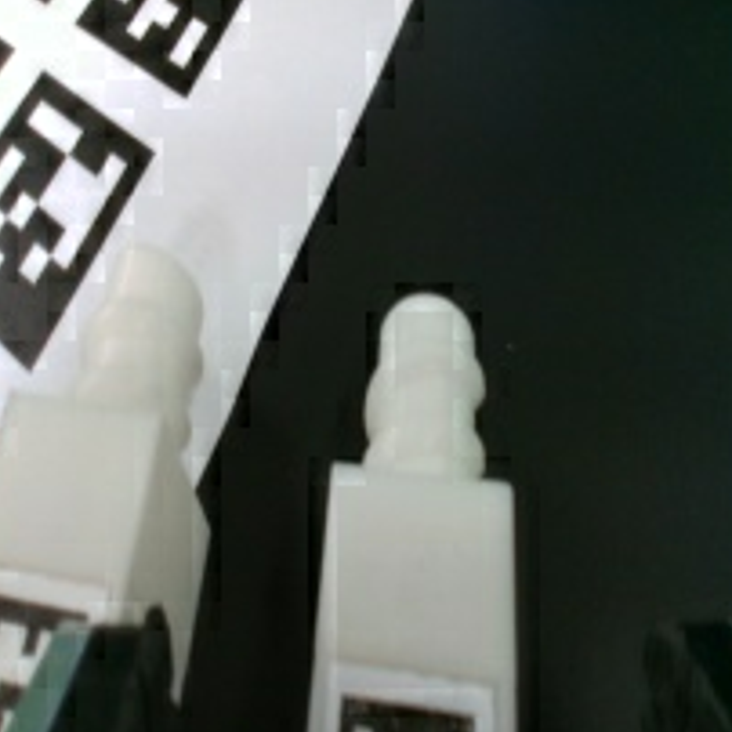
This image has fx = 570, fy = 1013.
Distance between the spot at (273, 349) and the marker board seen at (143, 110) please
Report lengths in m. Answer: 0.066 m
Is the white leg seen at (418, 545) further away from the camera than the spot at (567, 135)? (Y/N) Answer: N
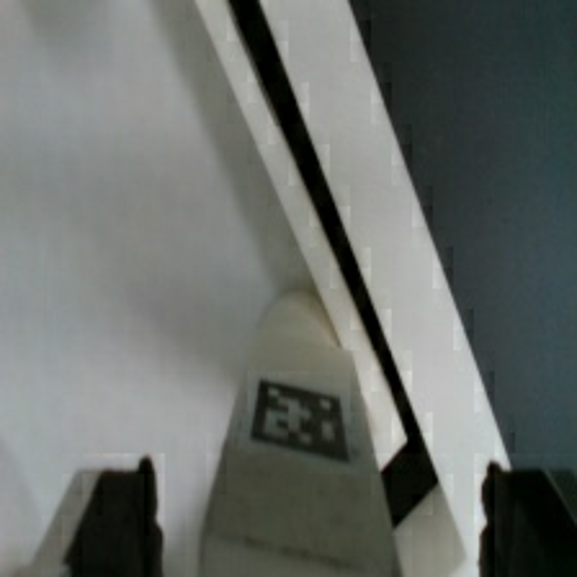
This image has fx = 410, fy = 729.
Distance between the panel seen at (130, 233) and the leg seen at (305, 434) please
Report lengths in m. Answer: 0.088 m
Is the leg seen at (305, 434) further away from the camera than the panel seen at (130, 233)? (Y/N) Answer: N
